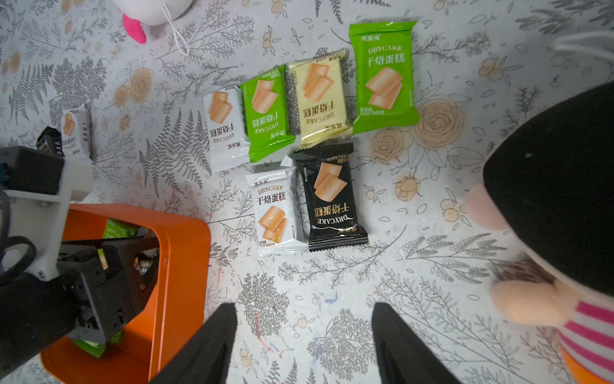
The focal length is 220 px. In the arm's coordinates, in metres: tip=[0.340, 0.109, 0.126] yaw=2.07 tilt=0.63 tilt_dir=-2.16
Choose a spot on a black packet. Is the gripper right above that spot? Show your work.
Black packet: pixel (335, 229)
Where the gripper would land: (343, 261)
Error right in the image ~ -0.004 m
Error up in the image ~ 0.028 m
Image right, in the arm's axes = (cos(yaw), sin(yaw)) = (cos(2.07), sin(2.07)) = (-0.479, 0.878)
Image up, in the arm's axes = (-sin(yaw), cos(yaw)) = (-0.878, -0.479)
Move = error right * image right + error up * image up = -0.004 * (-0.479, 0.878) + 0.028 * (-0.878, -0.479) = (-0.023, -0.017) m
Goal = tip + move = (0.340, 0.109) + (-0.023, -0.017) = (0.317, 0.092) m
Distance to move = sqrt((-0.023)**2 + (-0.017)**2) = 0.029 m
Lined up (within 0.02 m)? 0.029 >= 0.02, so no
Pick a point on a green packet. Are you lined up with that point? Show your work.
Green packet: pixel (380, 40)
Where the gripper would land: (343, 261)
Error right in the image ~ 0.037 m
Error up in the image ~ 0.174 m
Image right, in the arm's axes = (cos(yaw), sin(yaw)) = (cos(2.07), sin(2.07)) = (-0.479, 0.878)
Image up, in the arm's axes = (-sin(yaw), cos(yaw)) = (-0.878, -0.479)
Move = error right * image right + error up * image up = 0.037 * (-0.479, 0.878) + 0.174 * (-0.878, -0.479) = (-0.170, -0.051) m
Goal = tip + move = (0.340, 0.109) + (-0.170, -0.051) = (0.170, 0.058) m
Distance to move = sqrt((-0.170)**2 + (-0.051)**2) = 0.177 m
Lined up (within 0.02 m)? 0.177 >= 0.02, so no
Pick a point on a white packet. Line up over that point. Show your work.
White packet: pixel (278, 216)
Where the gripper would land: (343, 261)
Error right in the image ~ -0.059 m
Error up in the image ~ 0.038 m
Image right, in the arm's axes = (cos(yaw), sin(yaw)) = (cos(2.07), sin(2.07)) = (-0.479, 0.878)
Image up, in the arm's axes = (-sin(yaw), cos(yaw)) = (-0.878, -0.479)
Move = error right * image right + error up * image up = -0.059 * (-0.479, 0.878) + 0.038 * (-0.878, -0.479) = (-0.005, -0.070) m
Goal = tip + move = (0.340, 0.109) + (-0.005, -0.070) = (0.335, 0.039) m
Distance to move = sqrt((-0.005)**2 + (-0.070)**2) = 0.070 m
Lined up to begin with (within 0.02 m)? 0.070 >= 0.02, so no
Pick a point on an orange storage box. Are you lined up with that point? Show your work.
Orange storage box: pixel (156, 333)
Where the gripper would land: (343, 261)
Error right in the image ~ -0.162 m
Error up in the image ~ -0.062 m
Image right, in the arm's axes = (cos(yaw), sin(yaw)) = (cos(2.07), sin(2.07)) = (-0.479, 0.878)
Image up, in the arm's axes = (-sin(yaw), cos(yaw)) = (-0.878, -0.479)
Move = error right * image right + error up * image up = -0.162 * (-0.479, 0.878) + (-0.062) * (-0.878, -0.479) = (0.132, -0.113) m
Goal = tip + move = (0.340, 0.109) + (0.132, -0.113) = (0.472, -0.004) m
Distance to move = sqrt(0.132**2 + (-0.113)**2) = 0.174 m
Lined up (within 0.02 m)? 0.174 >= 0.02, so no
